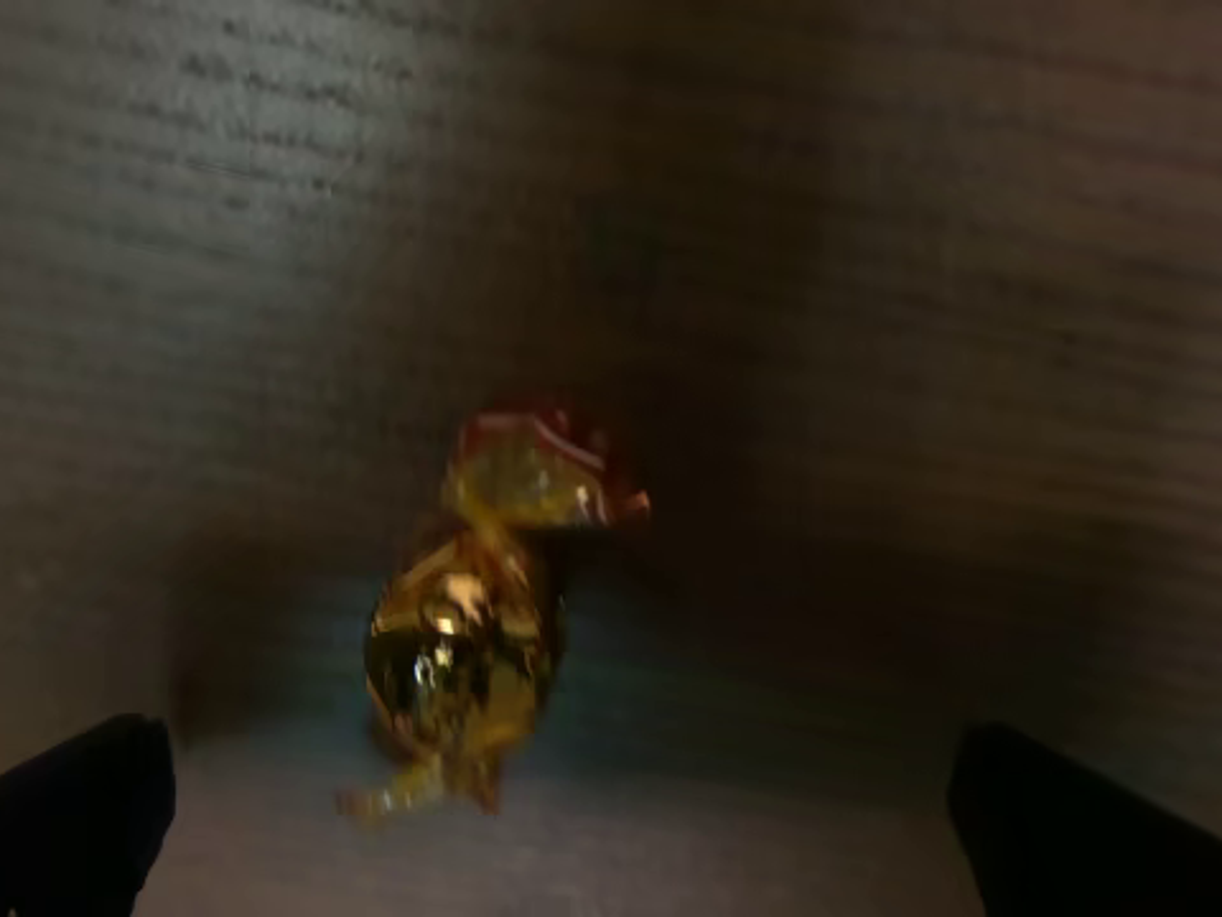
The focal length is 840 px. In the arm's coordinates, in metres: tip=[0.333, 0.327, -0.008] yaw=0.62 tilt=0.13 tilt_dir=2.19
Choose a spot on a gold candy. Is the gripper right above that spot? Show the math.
Gold candy: at (467, 645)
Spot straight below the gripper: (574, 703)
Gap right in the picture ≈ -0.010 m
Gap up in the picture ≈ 0.018 m
Picture right, in the arm's axes = (cos(yaw), sin(yaw)) = (cos(0.62), sin(0.62)) = (0.814, 0.581)
Picture up, in the arm's axes = (-sin(yaw), cos(yaw)) = (-0.581, 0.814)
Move = gap right · picture right + gap up · picture up = -0.010 · (0.814, 0.581) + 0.018 · (-0.581, 0.814) = (-0.019, 0.009) m
Target = tip + move = (0.333, 0.327) + (-0.019, 0.009) = (0.314, 0.336) m
Distance to move = √((-0.019)² + 0.009²) = 0.021 m
Lined up (within 0.02 m)? 0.021 ≥ 0.02, so no
